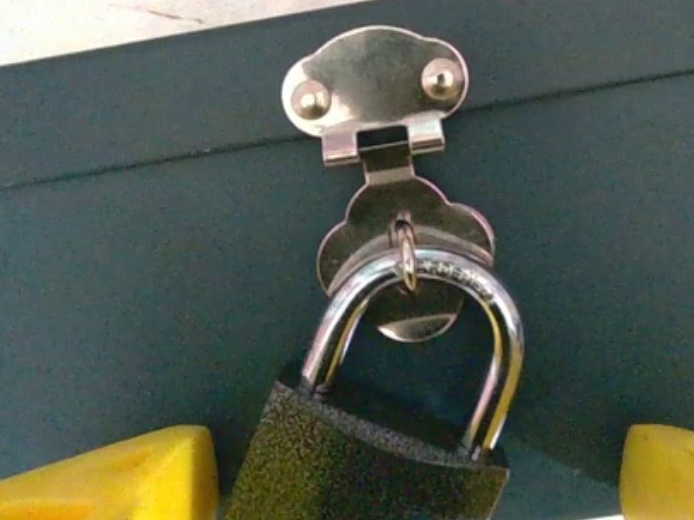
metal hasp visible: yes
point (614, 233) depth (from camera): 0.09 metres
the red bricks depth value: no red bricks in this image
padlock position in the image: (364, 500)
